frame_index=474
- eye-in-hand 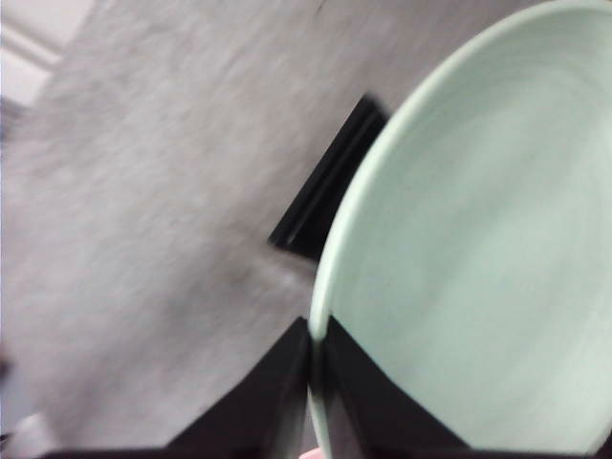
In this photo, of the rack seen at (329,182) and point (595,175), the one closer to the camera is point (595,175).
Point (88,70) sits 22 inches from the camera.
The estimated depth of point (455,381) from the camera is 6 inches.
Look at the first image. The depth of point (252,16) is 18 inches.
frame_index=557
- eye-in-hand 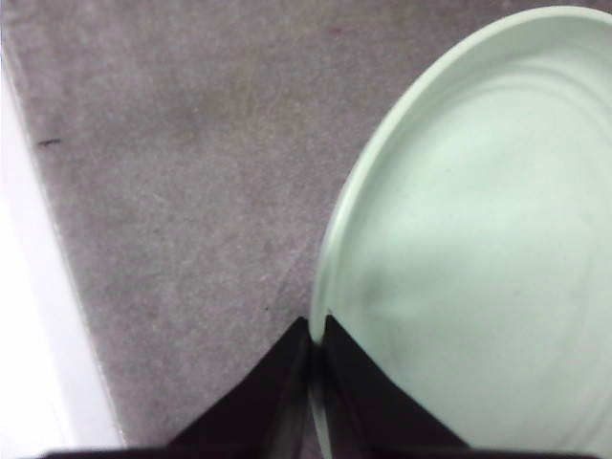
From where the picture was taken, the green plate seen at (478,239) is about 6 inches away.
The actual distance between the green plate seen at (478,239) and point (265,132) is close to 4 inches.
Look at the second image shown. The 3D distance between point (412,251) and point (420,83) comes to 2 inches.
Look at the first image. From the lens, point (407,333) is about 6 inches away.
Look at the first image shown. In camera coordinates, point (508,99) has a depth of 6 inches.
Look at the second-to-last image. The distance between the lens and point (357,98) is 15 inches.
